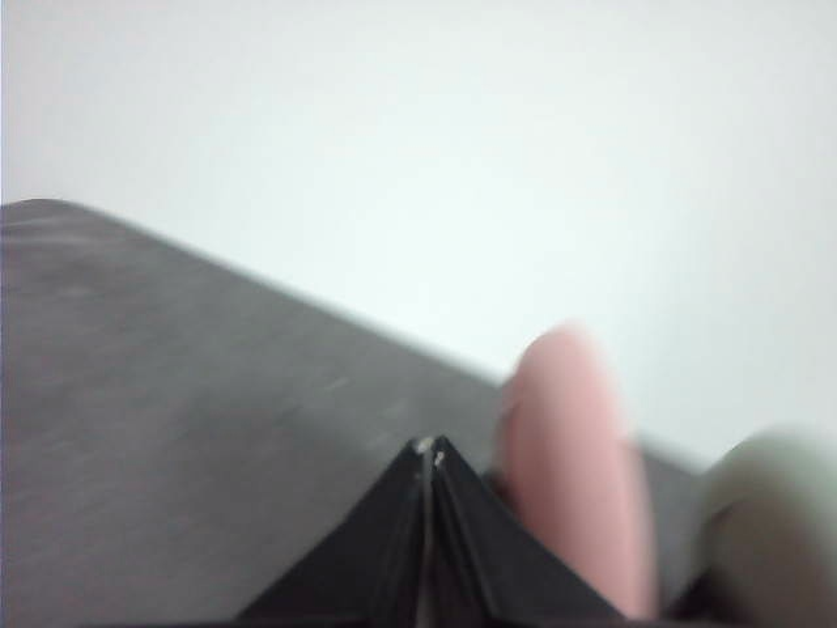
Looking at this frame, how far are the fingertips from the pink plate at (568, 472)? It's 14 cm.
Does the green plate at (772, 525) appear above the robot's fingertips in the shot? No.
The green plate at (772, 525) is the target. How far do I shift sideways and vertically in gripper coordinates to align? Move the gripper 19 cm right and 15 cm down.
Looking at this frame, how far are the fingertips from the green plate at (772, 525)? It's 29 cm.
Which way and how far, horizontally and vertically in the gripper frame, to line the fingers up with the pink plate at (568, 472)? The sideways and vertical offset from the gripper's axis to the pink plate at (568, 472) is 6 cm right and 8 cm down.
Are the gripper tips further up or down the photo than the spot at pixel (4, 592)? The gripper tips are further up in the photo.
